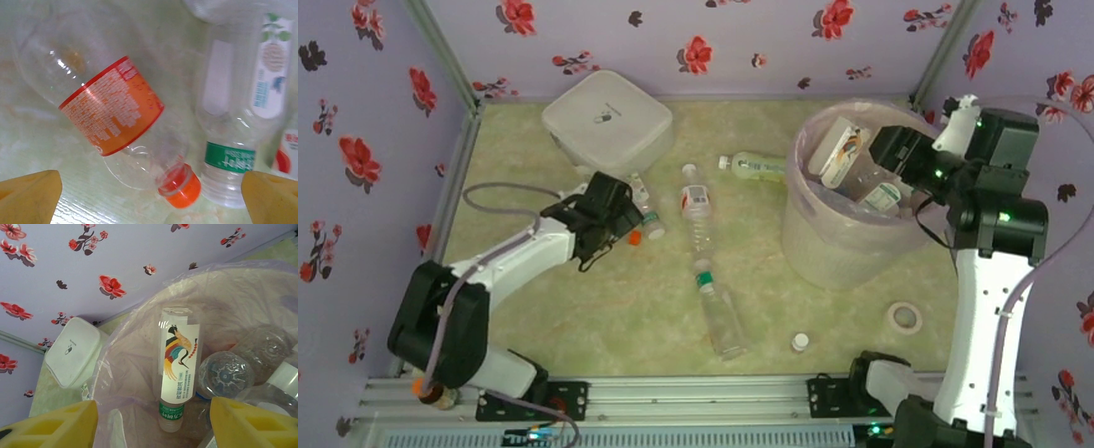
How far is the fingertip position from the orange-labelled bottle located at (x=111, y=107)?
1.5 in
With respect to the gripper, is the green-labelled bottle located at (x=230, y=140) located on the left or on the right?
right
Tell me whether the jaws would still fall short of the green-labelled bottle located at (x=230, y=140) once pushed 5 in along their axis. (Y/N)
N
